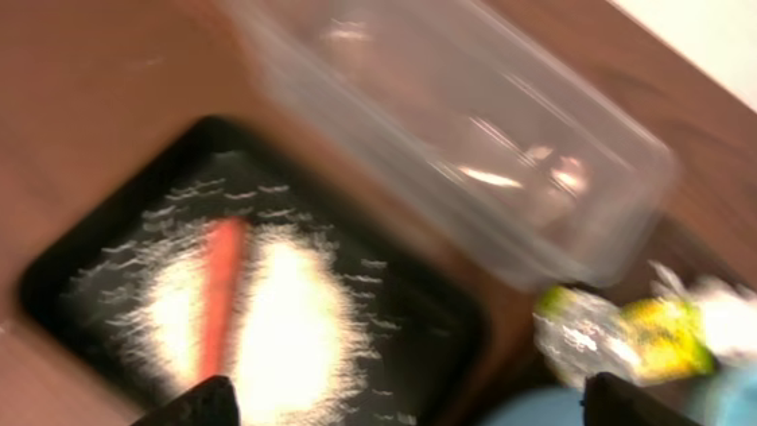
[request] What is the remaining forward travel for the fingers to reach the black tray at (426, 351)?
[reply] 19.5 centimeters
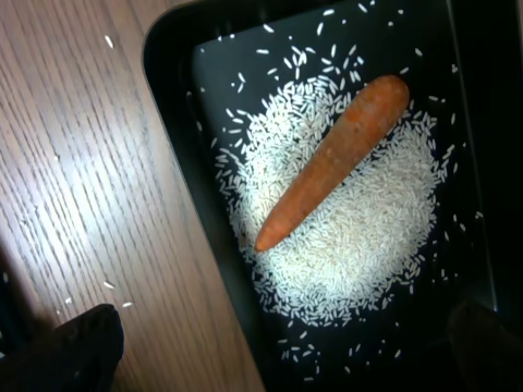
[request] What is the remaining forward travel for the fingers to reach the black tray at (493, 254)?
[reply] 13.8 centimeters
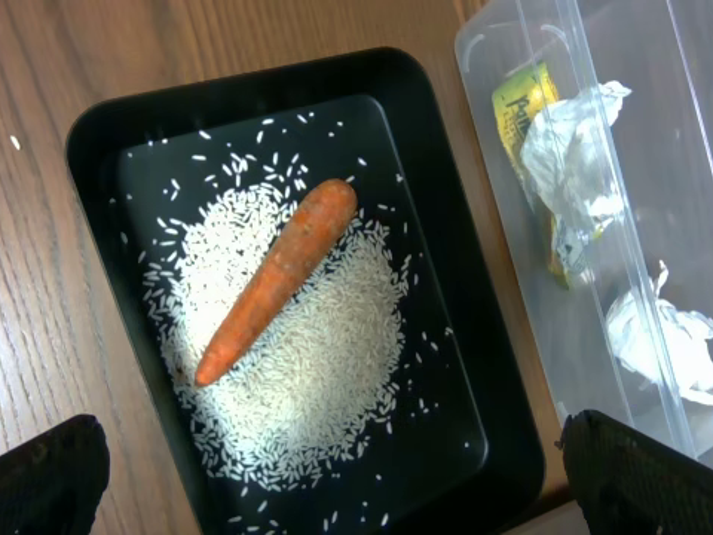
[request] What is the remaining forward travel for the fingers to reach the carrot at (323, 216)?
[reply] 16.8 centimeters
